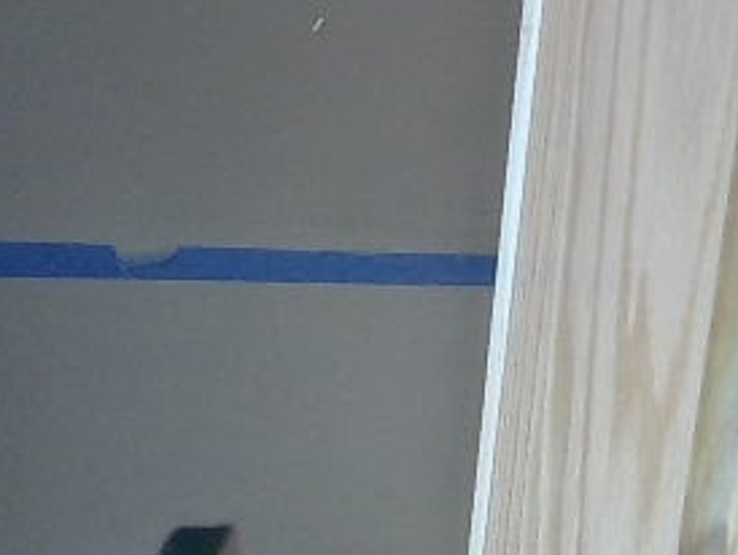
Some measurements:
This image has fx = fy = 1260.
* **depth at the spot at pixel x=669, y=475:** 26.1 cm
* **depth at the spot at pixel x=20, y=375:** 36.6 cm
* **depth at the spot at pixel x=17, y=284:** 36.0 cm
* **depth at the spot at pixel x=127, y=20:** 34.9 cm
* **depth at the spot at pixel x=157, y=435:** 37.7 cm
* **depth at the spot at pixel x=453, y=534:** 40.4 cm
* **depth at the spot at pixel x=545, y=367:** 33.9 cm
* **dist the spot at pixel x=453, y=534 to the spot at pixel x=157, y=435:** 9.9 cm
